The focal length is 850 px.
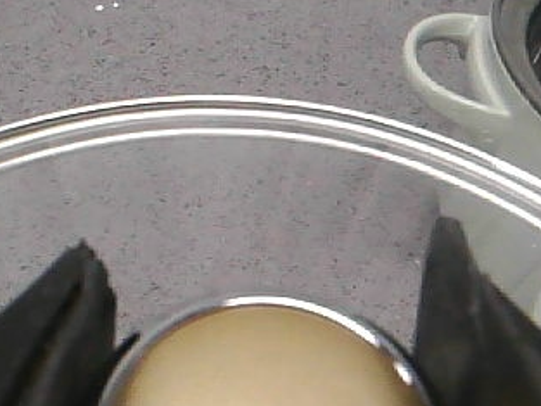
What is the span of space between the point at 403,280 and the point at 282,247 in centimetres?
6.2

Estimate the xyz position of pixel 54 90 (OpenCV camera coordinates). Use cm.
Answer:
(-13.4, -7.0, 52.5)

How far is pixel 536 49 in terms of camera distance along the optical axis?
385mm

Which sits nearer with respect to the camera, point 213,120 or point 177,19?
point 213,120

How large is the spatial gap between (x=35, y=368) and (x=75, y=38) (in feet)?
1.658

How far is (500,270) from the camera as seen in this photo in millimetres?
194

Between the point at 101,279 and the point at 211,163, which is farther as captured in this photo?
the point at 211,163

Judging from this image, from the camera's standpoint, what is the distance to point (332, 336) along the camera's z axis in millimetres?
105

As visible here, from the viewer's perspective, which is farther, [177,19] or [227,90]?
[177,19]

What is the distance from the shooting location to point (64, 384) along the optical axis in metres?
0.098

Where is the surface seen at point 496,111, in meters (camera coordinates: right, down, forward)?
(0.088, -0.036, 0.328)

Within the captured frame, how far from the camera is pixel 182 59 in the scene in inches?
21.70

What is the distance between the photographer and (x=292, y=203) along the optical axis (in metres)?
0.448

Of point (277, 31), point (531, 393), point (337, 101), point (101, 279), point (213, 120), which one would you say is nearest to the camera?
point (531, 393)

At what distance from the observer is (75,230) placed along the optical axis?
43.6cm

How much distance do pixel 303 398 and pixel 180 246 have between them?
13.21 inches

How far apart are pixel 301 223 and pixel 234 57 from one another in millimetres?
159

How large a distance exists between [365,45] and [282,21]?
2.49 inches

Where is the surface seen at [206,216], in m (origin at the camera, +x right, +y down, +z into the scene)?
(-0.033, 0.007, 0.436)

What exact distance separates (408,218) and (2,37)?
30.4cm

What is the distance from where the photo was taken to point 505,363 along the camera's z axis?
94mm

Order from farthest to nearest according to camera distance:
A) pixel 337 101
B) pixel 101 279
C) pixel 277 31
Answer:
pixel 277 31 > pixel 337 101 > pixel 101 279

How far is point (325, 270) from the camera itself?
0.426 meters
